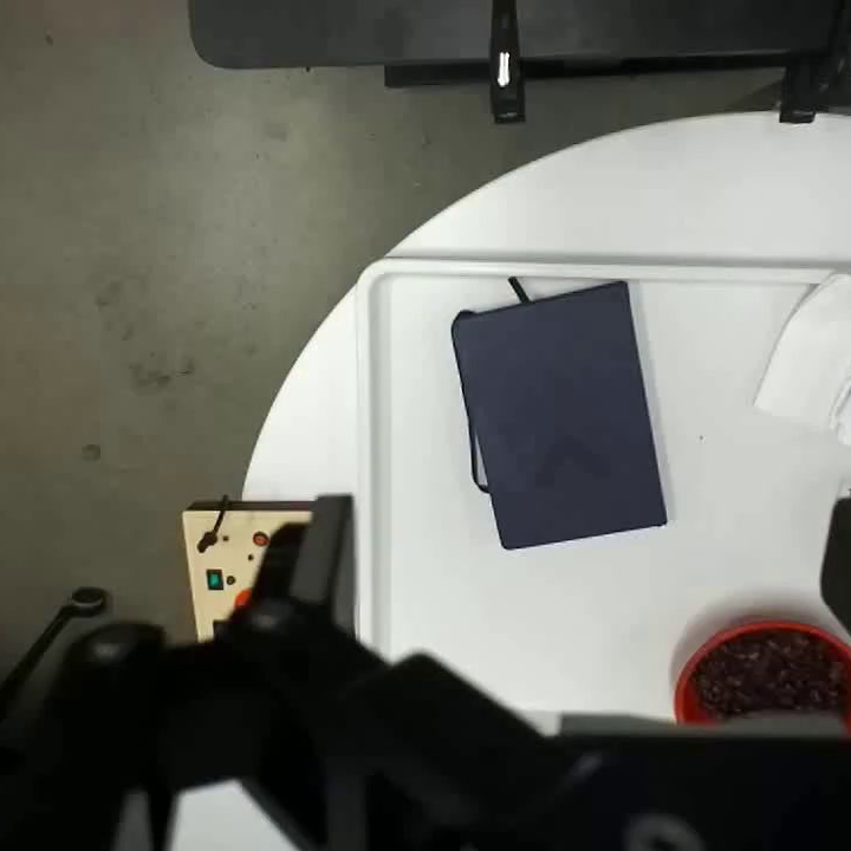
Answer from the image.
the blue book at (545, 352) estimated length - 8 inches.
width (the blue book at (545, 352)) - 6 inches.
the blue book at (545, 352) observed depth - 28 inches.
